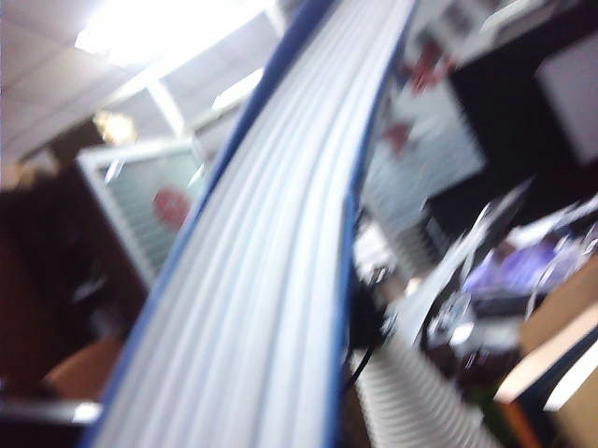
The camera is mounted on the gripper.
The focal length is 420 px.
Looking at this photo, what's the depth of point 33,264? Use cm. Depth: 281 cm.
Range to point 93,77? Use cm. The camera is 301 cm from point 93,77.
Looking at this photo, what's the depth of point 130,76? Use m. The depth is 3.16 m.
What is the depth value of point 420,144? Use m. About 2.64 m from the camera.
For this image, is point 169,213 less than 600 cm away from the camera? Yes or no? Yes.
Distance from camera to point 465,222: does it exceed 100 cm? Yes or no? Yes.
